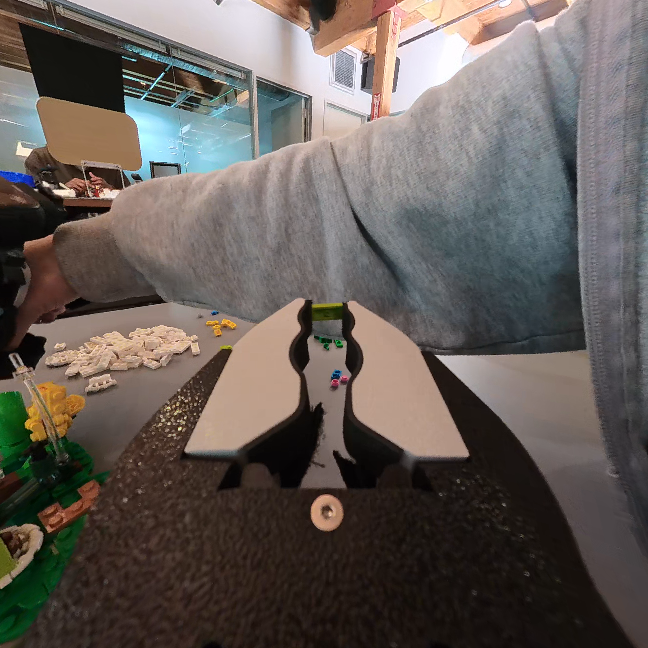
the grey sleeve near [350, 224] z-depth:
18 cm
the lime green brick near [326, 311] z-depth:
14 cm
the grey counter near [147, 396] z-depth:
25 cm
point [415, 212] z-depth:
14 cm
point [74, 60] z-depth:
104 cm
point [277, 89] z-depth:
381 cm
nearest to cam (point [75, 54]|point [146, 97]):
point [75, 54]
